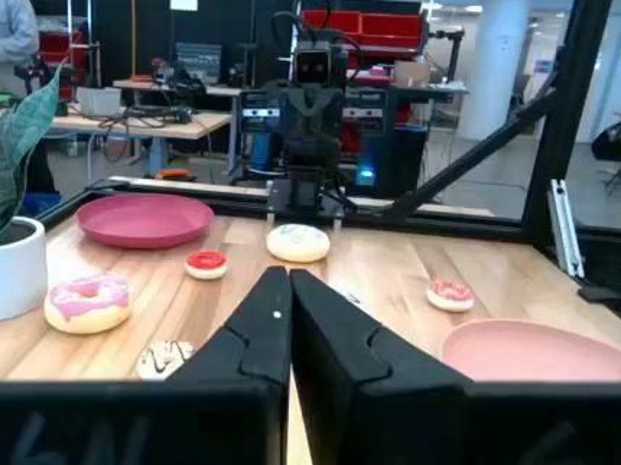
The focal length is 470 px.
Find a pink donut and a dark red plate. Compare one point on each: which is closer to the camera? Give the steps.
Pink donut: pixel (88, 302), depth: about 43.5 cm
Dark red plate: pixel (139, 221), depth: about 70.1 cm
Comparison: 43.5 < 70.1
Closer: pink donut
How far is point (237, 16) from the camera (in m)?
4.008
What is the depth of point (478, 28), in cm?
443.4
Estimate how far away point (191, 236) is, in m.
0.645
